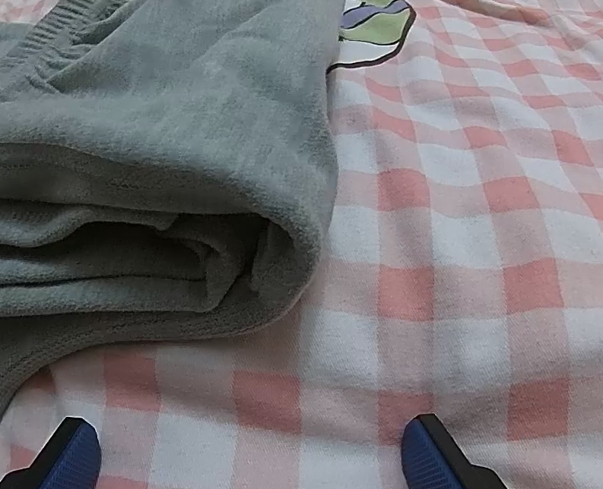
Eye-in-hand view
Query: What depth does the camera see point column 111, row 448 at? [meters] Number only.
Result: 0.103
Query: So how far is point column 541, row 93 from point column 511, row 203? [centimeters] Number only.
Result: 8.5
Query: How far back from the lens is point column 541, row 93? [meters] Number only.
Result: 0.186
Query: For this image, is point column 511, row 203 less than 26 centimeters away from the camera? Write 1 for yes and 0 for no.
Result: 1
